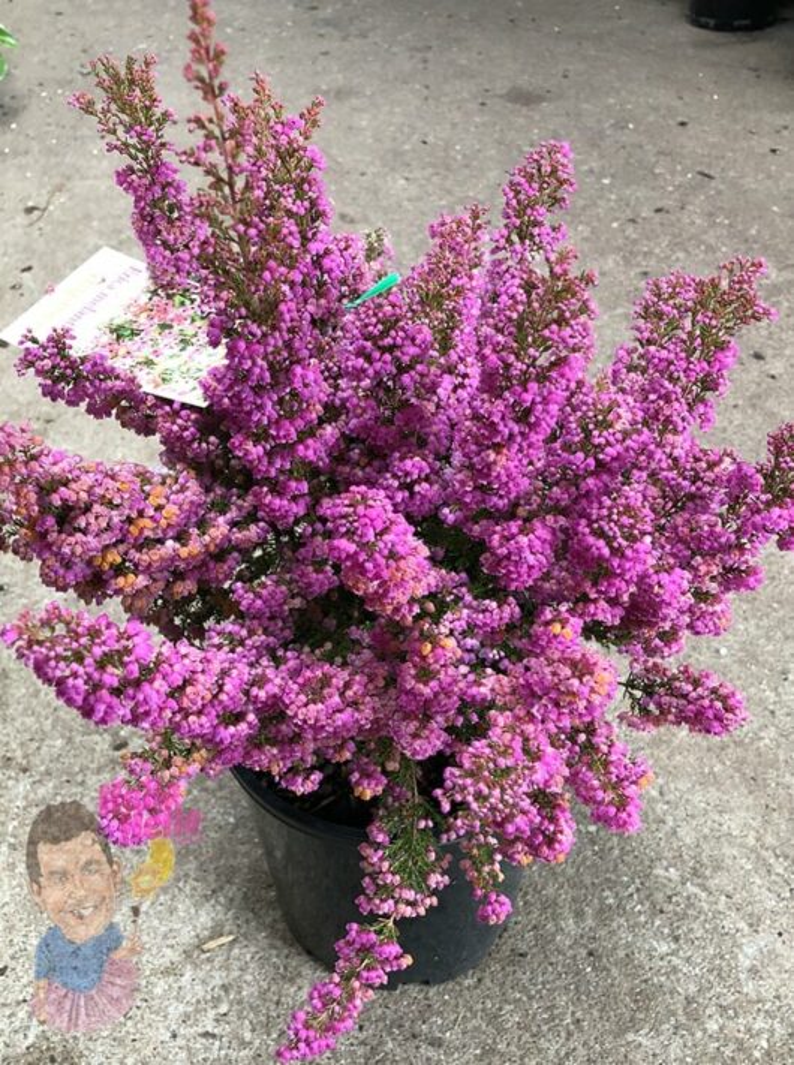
| the black plastic pot at (336, 888) measured length | 17.0 centimetres |
| camera depth of the black plastic pot at (336, 888) | 91.7 centimetres |
